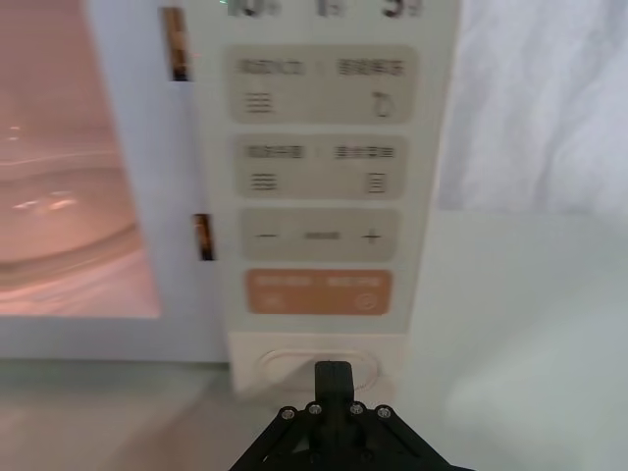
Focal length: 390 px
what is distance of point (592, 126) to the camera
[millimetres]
428mm.
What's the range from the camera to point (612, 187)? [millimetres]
461mm.
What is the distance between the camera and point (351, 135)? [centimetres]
11.8cm.
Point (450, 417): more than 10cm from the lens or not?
Yep.
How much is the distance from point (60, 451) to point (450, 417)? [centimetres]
19.7cm.
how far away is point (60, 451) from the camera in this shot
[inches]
7.3in.
